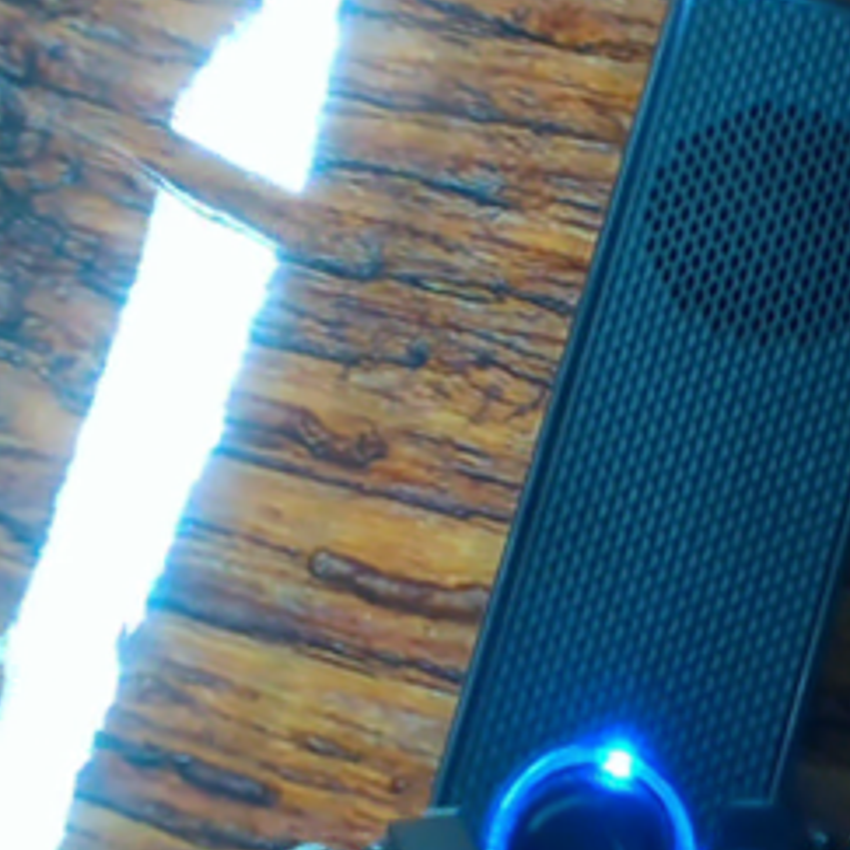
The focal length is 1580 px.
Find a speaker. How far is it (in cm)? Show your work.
Position in the image: (662, 599)
Opposite edges: (610, 780), (840, 2)
Size in the image = sqrt((840 - 610)**2 + (780 - 2)**2) = 811 px
True size ~ 14.2 cm
Depth = focal length * true size / size in the image = 1580 * 14.2 / 811 = 27.7 cm
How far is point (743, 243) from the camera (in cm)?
28.0
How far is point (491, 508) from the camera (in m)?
0.341
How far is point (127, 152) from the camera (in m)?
0.366
